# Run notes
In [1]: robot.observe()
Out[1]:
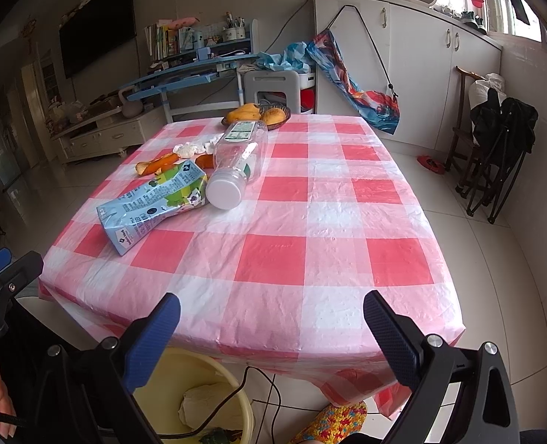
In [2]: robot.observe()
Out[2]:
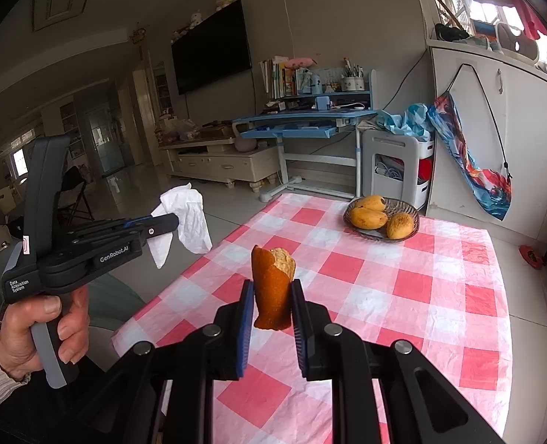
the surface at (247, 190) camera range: 178.5 cm
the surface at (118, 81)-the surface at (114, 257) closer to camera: The surface at (114, 257)
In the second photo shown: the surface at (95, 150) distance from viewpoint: 347.7 cm
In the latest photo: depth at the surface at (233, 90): 182.5 cm
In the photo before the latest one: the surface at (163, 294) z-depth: 16.8 cm
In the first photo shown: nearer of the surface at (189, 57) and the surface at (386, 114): The surface at (386, 114)
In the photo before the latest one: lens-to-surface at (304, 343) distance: 13.6 cm
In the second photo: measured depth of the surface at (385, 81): 106.5 cm
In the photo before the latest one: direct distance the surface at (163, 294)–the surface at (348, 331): 14.8 cm
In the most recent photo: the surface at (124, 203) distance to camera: 217.8 cm
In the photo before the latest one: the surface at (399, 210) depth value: 22.6 cm
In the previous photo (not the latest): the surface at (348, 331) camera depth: 13.8 cm
